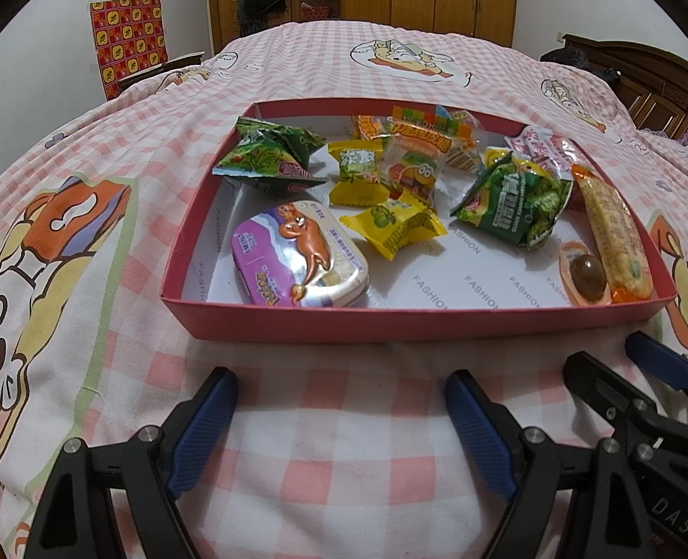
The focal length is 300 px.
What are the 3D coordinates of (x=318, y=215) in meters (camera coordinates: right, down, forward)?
(-0.011, -0.028, 0.131)

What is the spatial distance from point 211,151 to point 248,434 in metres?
0.195

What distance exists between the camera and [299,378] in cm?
10.4

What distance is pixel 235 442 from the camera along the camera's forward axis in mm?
87

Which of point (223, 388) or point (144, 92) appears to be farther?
point (144, 92)

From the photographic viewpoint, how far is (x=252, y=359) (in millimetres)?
107

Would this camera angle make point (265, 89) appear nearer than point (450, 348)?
No

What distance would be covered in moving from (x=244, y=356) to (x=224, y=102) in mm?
304

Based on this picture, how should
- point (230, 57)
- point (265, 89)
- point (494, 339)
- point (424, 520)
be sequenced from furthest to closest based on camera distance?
1. point (230, 57)
2. point (265, 89)
3. point (494, 339)
4. point (424, 520)

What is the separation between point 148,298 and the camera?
4.58 inches

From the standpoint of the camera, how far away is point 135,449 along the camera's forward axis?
0.056 m

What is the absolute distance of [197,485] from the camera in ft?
0.244

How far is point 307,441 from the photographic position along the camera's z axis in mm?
89

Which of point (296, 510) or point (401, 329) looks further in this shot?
point (401, 329)

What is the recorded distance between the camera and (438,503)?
7.3 centimetres

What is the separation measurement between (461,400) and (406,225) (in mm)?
77

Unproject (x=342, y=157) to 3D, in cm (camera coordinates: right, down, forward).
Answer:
(-0.1, -6.8, 15.7)

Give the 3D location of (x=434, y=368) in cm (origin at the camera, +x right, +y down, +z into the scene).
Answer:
(3.5, 3.3, 10.6)

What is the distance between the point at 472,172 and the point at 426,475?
18.5cm

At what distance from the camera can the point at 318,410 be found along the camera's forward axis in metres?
0.096

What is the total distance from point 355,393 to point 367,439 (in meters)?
0.018

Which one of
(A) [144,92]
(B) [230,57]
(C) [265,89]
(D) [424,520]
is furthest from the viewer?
(B) [230,57]

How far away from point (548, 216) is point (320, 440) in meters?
0.153
